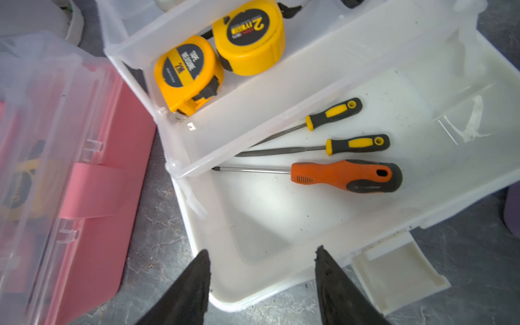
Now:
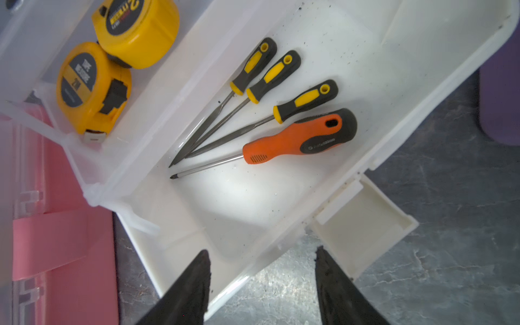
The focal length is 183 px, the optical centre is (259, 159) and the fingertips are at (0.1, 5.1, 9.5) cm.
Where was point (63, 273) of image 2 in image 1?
[95, 224]
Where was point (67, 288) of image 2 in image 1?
[93, 239]
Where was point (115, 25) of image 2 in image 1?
[236, 36]
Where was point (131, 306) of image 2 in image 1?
[135, 275]
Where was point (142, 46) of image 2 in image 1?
[253, 61]
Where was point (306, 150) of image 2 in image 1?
[351, 188]
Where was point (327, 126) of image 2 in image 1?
[377, 175]
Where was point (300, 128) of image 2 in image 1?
[351, 167]
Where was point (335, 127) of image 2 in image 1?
[384, 177]
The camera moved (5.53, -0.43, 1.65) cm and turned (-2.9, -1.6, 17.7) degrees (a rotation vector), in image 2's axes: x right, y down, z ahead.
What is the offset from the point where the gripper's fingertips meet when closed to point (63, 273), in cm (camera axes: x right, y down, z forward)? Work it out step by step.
Same point in image 1: (95, 224)
Lens distortion: small
With the camera's turn undone = (95, 224) rotated by (2.9, 1.6, -17.7) degrees = (132, 256)
Shift in x = 132 - 63 = 69 px
Pixels from centre = 132 - 259 = -127 px
Depth = (focal length * move right - pixels from centre * move ahead) / shift = (183 * 5.53 - (-127) * 1.65) / 69 = (1011.99 - (-209.55)) / 69 = 1221.54 / 69 = 17.7 cm
Right of the camera: about -19.2 cm
Down from the camera: about 10.3 cm
From the fingertips = (right, down, depth) - fingertips = (-19.2, 10.3, 17.7) - (0.1, 5.1, 9.5) = (-19.3, 5.2, 8.2) cm
Is that point where the fingertips would close? no
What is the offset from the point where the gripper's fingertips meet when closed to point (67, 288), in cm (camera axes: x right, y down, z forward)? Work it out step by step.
Same point in image 1: (93, 239)
Lens distortion: small
With the camera's turn undone = (93, 239) rotated by (2.9, 1.6, -17.7) degrees = (135, 270)
Shift in x = 135 - 67 = 68 px
Pixels from centre = 135 - 259 = -124 px
Depth = (focal length * move right - pixels from centre * move ahead) / shift = (183 * 5.53 - (-124) * 1.65) / 68 = (1011.99 - (-204.6)) / 68 = 1216.59 / 68 = 17.9 cm
Right of the camera: about -19.0 cm
Down from the camera: about 11.8 cm
From the fingertips = (right, down, depth) - fingertips = (-19.0, 11.8, 17.9) - (0.1, 5.1, 9.5) = (-19.1, 6.7, 8.4) cm
Is that point where the fingertips would close? no
